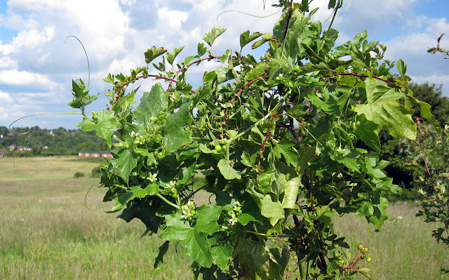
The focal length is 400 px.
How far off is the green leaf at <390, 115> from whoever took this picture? Approx. 58.6 cm.
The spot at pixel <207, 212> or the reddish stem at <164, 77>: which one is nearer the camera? The spot at pixel <207, 212>.
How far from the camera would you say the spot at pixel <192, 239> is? Approx. 57.5 cm.
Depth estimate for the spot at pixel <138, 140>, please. Approx. 59.8 cm.
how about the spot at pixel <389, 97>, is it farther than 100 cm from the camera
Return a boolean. False
